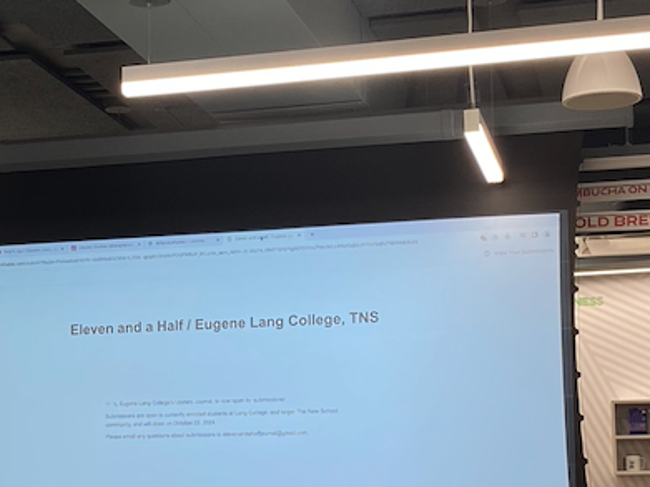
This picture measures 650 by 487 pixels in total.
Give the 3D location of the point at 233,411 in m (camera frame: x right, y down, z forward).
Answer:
(-0.38, 0.70, 6.37)

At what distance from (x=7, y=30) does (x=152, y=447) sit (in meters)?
2.16

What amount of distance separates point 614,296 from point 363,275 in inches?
242

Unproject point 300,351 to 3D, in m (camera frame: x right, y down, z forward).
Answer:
(-0.10, 0.45, 6.38)

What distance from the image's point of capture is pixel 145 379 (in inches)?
255

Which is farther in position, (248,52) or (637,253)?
(637,253)

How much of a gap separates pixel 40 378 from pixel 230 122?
1.93 meters

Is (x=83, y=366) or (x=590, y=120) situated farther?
(x=590, y=120)

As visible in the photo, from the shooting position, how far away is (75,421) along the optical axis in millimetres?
6465

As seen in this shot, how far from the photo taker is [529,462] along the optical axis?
20.1 feet

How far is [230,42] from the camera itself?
621 cm

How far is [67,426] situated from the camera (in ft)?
21.2

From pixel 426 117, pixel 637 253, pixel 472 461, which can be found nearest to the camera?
pixel 472 461

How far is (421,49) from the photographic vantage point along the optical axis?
4.99 meters

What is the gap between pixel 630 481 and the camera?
39.2 ft

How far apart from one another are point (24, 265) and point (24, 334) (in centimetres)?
32

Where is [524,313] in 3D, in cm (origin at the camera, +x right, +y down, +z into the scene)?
(78, 28, 628)

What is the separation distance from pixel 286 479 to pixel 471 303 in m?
1.03

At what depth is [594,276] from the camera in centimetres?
1226

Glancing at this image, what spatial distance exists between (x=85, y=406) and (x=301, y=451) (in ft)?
3.14

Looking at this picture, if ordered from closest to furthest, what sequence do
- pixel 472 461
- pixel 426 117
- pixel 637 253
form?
pixel 472 461, pixel 426 117, pixel 637 253

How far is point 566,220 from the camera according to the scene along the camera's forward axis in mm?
6376
